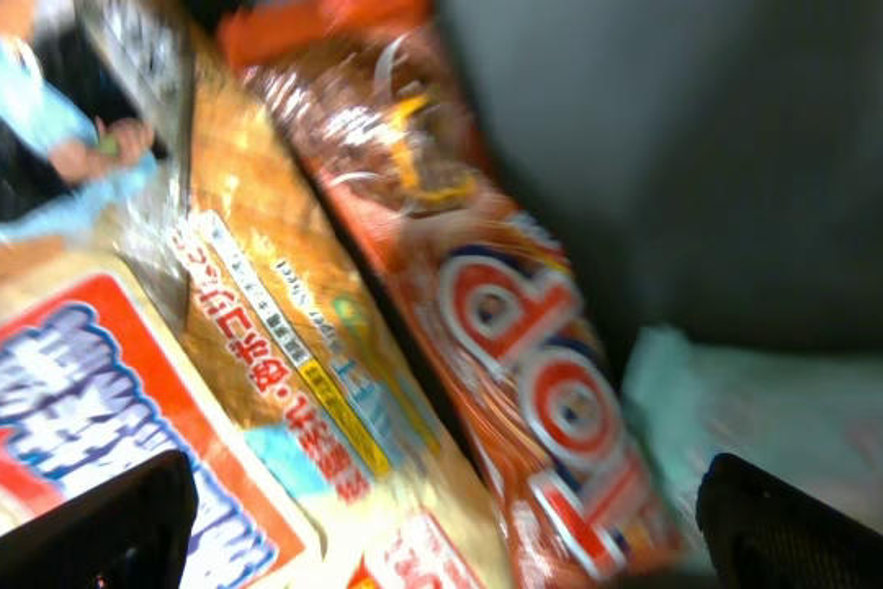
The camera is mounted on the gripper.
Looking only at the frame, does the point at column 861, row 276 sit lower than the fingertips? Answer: no
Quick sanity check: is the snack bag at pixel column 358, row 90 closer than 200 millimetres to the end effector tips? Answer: yes
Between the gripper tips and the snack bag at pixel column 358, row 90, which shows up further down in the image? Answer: the gripper tips
